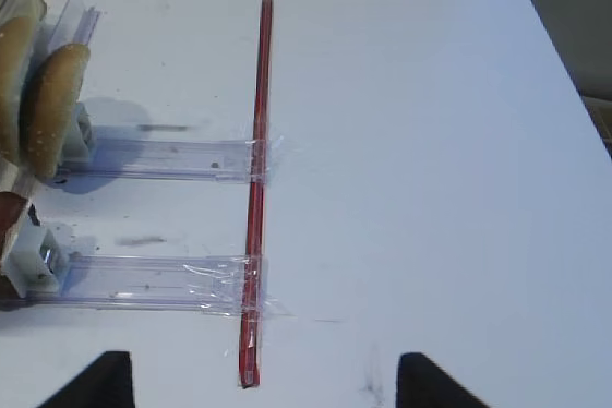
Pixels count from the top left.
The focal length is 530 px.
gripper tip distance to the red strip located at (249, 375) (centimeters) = 19
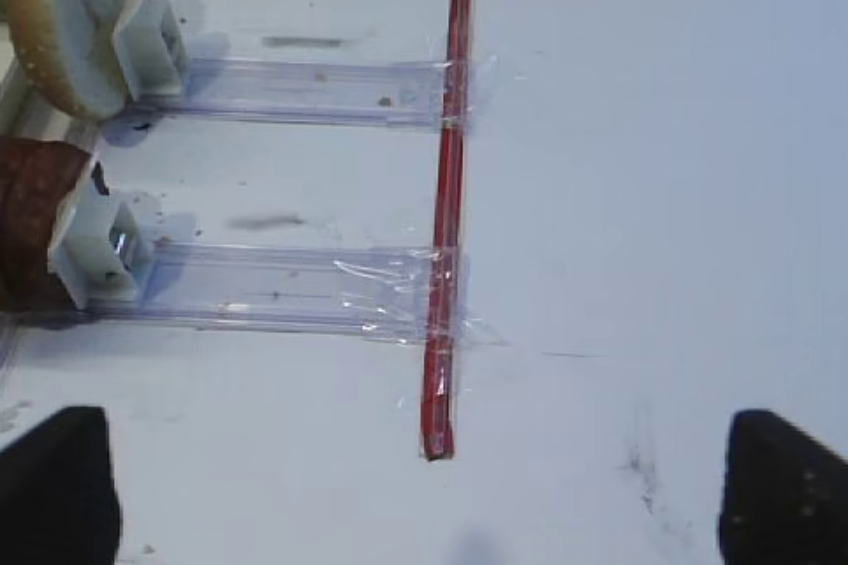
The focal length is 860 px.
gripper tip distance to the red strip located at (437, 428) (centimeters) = 19
